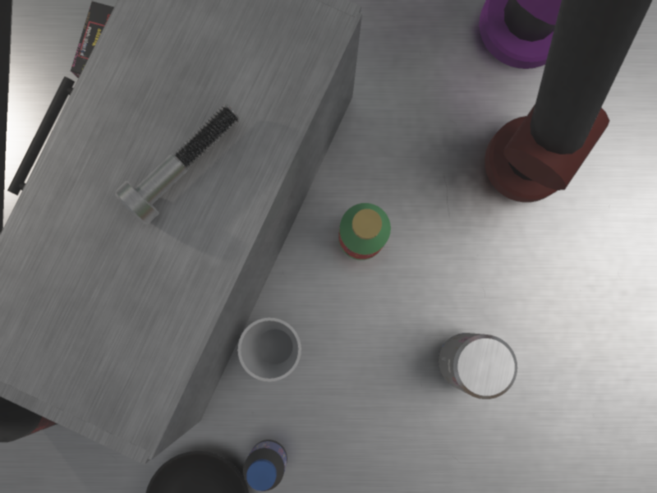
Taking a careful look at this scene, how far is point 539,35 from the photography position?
937 mm

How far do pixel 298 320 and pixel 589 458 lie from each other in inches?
14.65

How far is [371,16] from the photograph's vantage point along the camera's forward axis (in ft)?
3.26

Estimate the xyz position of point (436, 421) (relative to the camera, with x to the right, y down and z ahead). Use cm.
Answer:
(12.5, 20.3, 95.0)

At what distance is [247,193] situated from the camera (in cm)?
70.2

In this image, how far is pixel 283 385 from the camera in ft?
3.13

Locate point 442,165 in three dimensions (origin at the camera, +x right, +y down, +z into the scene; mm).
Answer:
(136, -97, 977)

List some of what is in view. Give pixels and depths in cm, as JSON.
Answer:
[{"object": "bolt", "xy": [173, 167], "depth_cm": 67.5}, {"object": "bottle", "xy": [265, 465], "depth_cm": 84.1}, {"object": "can", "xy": [478, 365], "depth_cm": 83.5}]

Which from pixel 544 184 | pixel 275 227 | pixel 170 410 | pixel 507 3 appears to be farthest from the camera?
pixel 507 3

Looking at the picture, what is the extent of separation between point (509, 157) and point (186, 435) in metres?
0.48

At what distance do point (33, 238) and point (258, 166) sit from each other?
0.661ft

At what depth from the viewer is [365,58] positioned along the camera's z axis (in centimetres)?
98.9

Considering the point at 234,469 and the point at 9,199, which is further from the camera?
the point at 9,199

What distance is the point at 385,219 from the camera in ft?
2.84

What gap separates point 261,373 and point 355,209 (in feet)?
0.66

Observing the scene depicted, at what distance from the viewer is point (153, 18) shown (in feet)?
2.35

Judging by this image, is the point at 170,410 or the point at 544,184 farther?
the point at 544,184

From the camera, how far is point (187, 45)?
2.342 ft
